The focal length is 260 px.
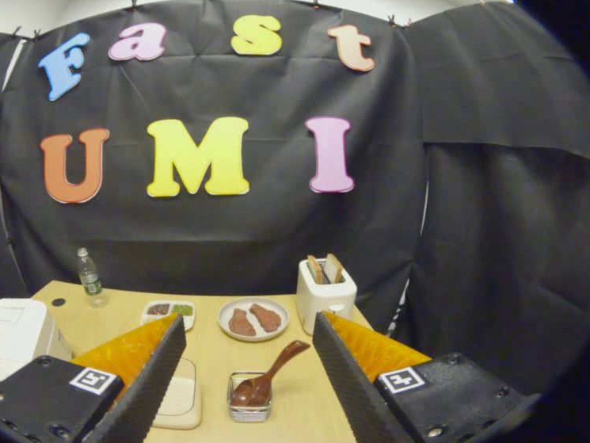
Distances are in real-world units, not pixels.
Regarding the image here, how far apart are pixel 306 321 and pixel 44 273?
1069 millimetres

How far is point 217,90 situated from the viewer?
0.763 metres

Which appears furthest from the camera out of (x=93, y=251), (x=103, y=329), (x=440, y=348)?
(x=440, y=348)

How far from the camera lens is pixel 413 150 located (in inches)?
38.56

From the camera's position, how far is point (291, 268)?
936 mm

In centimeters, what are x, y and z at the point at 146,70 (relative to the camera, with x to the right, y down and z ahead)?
(-51.0, -64.2, 65.4)

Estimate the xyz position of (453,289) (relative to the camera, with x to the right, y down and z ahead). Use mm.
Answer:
(647, 298, 831)

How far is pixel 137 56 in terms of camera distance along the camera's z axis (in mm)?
619

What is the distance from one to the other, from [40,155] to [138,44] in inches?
25.00

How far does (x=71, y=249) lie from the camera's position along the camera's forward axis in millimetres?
679

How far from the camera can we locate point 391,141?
95.1cm

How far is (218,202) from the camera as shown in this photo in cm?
83.2

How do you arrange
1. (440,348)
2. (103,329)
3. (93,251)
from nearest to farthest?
1. (103,329)
2. (93,251)
3. (440,348)

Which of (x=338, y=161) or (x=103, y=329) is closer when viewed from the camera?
(x=103, y=329)

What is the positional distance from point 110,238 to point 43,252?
369 millimetres

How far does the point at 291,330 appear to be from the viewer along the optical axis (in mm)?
640

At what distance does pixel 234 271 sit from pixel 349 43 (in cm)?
120.7

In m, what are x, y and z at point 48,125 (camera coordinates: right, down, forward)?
(-0.913, -0.433, 0.543)

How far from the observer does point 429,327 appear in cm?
91.2

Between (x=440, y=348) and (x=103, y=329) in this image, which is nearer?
(x=103, y=329)

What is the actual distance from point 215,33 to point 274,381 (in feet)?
4.226

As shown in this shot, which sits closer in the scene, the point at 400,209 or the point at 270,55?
the point at 270,55

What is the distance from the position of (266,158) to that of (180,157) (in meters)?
0.298
